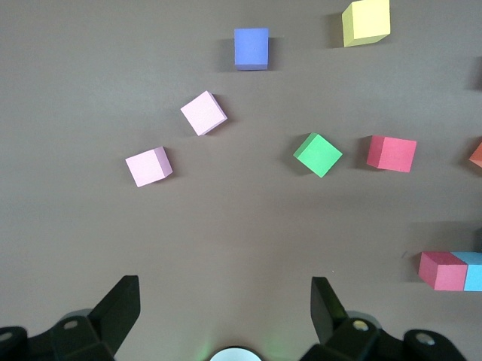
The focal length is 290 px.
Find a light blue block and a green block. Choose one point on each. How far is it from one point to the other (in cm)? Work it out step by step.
Light blue block: pixel (250, 40), depth ≈ 51.2 cm
Green block: pixel (315, 153), depth ≈ 55.2 cm
Difference in the image plane ≈ 23.1 cm
Depth difference = 55.2 - 51.2 = 4.0 cm
Straight-line distance = √(difference in the image plane² + depth difference²) = √(23.1² + 4.0²) = 23.4 cm
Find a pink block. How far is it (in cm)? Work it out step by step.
Location: (149, 167)
Edge pixels: (131, 173), (167, 160)
Size in the image = √((167 - 131)² + (173 - 160)²) = 38 px
Actual size ≈ 7.6 cm
Distance = focal length · actual size / size in the image = 290 · 7.6 / 38 = 58.0 cm
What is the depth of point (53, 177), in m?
0.643
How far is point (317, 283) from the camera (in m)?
0.150
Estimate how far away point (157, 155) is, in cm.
56.9
